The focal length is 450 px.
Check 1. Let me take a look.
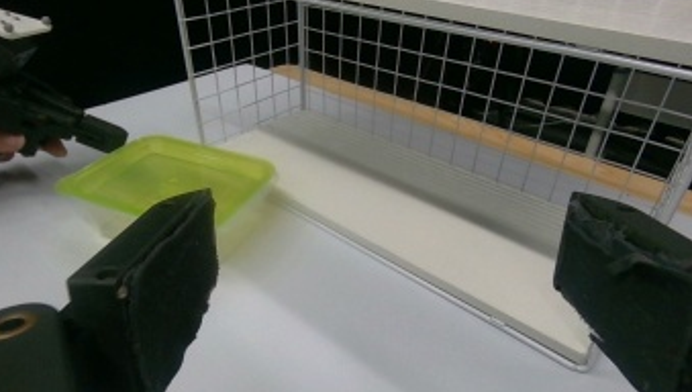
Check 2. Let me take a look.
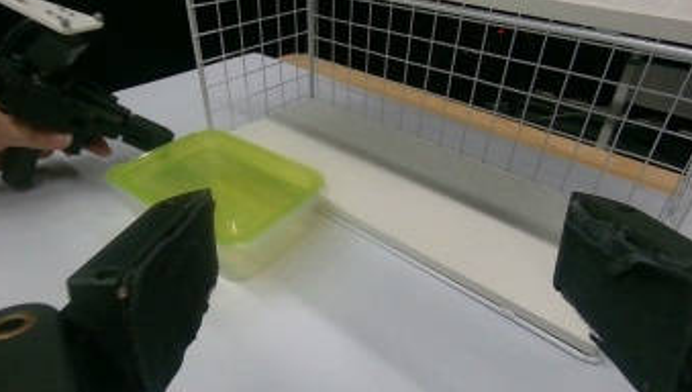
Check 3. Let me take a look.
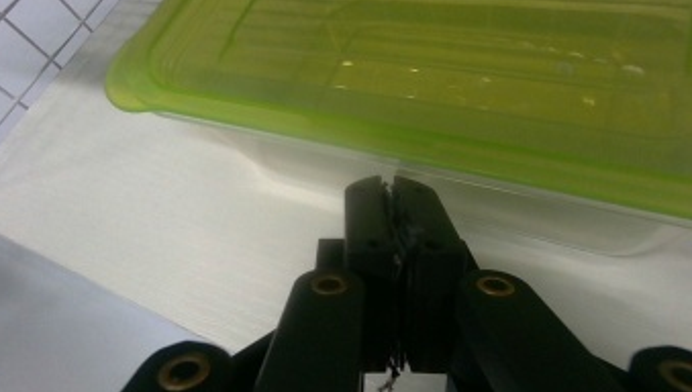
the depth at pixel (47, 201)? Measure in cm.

17.0

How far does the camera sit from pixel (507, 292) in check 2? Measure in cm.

30.4

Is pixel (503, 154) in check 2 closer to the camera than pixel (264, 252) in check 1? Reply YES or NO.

NO

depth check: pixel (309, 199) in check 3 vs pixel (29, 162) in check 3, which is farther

pixel (29, 162) in check 3

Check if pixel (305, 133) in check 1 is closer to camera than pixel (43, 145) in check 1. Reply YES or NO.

NO

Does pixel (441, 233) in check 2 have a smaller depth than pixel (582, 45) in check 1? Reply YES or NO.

NO

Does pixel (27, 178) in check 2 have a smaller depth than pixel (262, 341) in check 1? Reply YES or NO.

NO

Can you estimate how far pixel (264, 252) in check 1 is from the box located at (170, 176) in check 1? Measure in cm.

11.1

